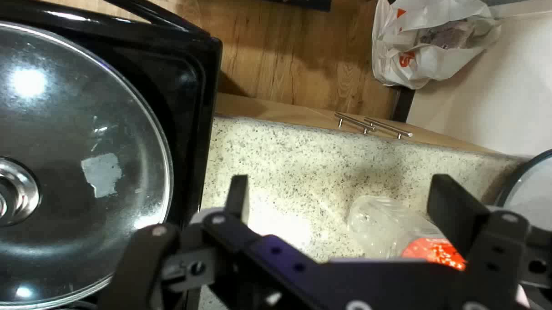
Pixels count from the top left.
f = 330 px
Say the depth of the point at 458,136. Approximately 116.2 cm.
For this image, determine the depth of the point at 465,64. Approximately 115.7 cm.
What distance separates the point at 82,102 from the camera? Approximately 33.3 cm.
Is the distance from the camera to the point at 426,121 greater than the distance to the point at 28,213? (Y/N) Y.
